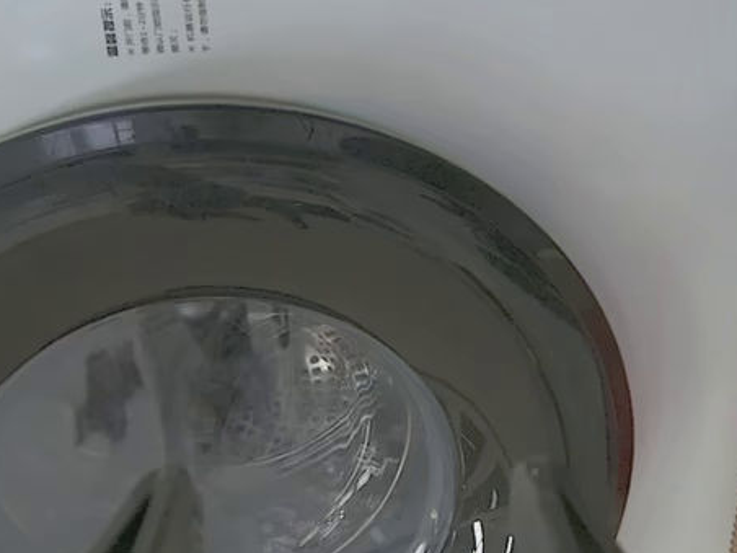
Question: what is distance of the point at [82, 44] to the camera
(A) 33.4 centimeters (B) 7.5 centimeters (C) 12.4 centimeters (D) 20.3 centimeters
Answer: A

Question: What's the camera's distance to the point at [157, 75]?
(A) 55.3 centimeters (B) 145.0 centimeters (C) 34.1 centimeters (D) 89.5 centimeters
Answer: C

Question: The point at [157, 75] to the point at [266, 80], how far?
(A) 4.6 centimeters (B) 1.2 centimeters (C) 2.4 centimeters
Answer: A

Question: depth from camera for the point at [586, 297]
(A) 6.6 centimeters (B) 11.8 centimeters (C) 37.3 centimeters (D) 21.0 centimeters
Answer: C

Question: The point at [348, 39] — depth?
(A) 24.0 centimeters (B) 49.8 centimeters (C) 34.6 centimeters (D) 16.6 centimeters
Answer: C

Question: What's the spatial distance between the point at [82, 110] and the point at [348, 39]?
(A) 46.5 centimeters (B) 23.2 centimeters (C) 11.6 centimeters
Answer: C

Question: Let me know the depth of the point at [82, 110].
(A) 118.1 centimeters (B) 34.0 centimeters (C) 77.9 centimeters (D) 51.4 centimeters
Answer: B

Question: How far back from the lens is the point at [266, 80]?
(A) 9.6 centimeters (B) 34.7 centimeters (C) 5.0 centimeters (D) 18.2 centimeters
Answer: B

